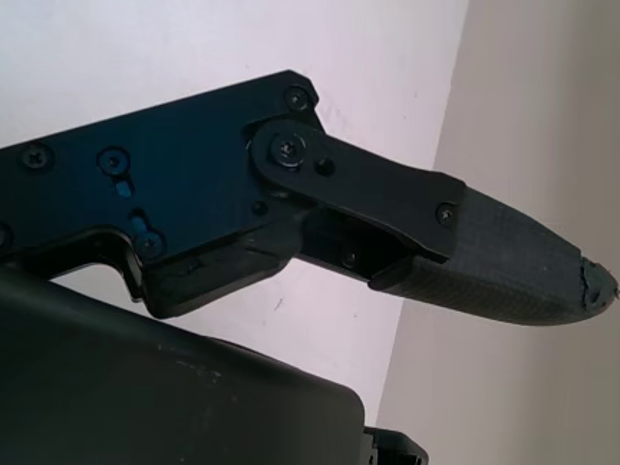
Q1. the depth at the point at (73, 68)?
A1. approximately 0.26 m

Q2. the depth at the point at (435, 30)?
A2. approximately 0.57 m

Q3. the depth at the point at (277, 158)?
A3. approximately 0.08 m

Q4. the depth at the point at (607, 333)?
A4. approximately 0.49 m

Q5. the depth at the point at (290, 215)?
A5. approximately 0.08 m

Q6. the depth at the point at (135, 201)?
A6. approximately 0.08 m

